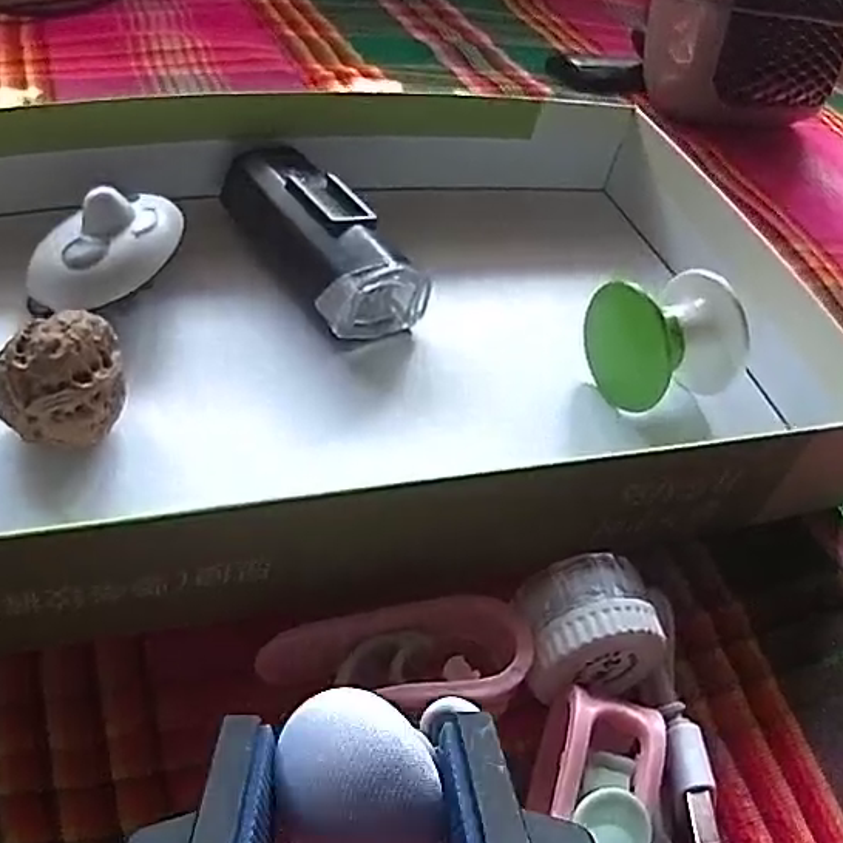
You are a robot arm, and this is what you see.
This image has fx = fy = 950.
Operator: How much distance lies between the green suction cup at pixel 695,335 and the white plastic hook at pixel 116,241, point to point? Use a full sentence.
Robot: The Euclidean distance from the green suction cup at pixel 695,335 to the white plastic hook at pixel 116,241 measures 0.144 m.
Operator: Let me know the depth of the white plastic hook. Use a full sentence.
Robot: The camera is separated from the white plastic hook by 0.216 m.
